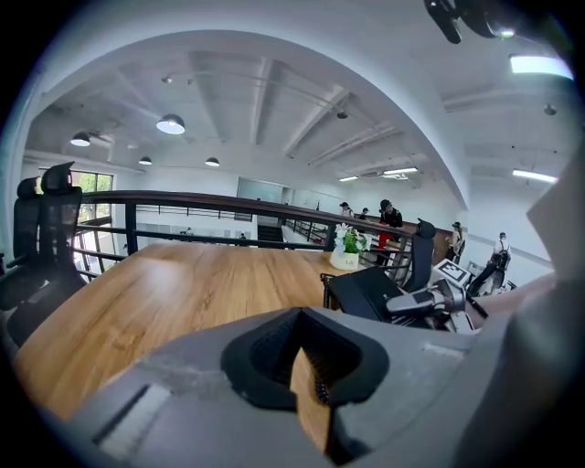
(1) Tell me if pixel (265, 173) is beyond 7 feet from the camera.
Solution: Yes
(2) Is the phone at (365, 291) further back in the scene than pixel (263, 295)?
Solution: No
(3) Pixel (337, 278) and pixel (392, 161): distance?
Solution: 15.8 feet
